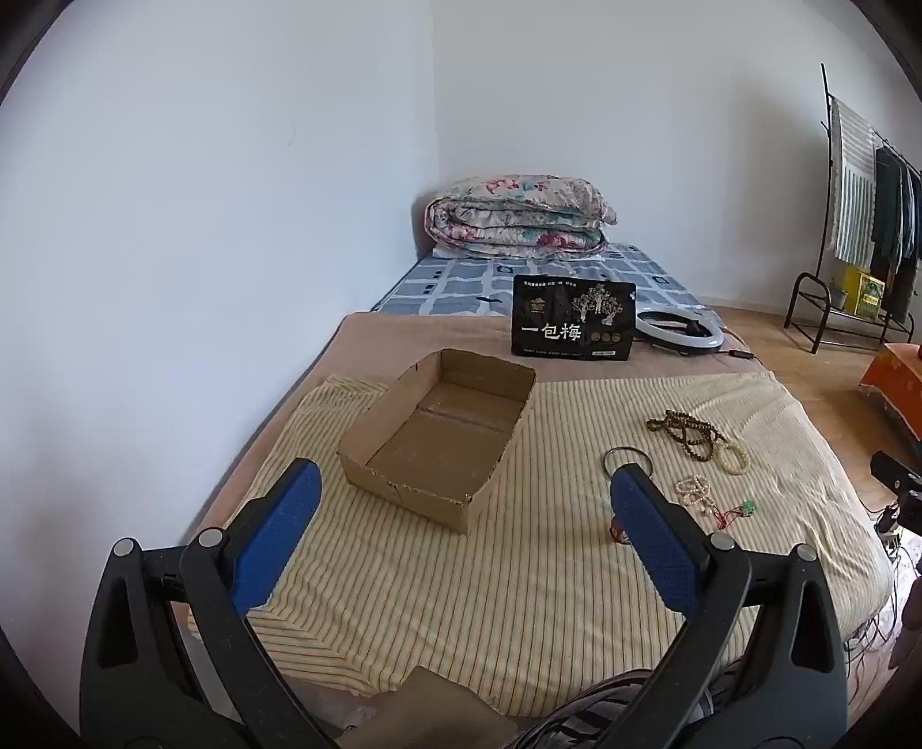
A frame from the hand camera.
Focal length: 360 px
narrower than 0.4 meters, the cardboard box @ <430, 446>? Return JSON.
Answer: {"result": true}
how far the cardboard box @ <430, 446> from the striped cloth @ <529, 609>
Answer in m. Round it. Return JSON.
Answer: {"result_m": 0.25}
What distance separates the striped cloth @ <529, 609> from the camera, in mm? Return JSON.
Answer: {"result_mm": 270}
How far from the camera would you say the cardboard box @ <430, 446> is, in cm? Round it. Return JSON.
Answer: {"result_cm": 46}
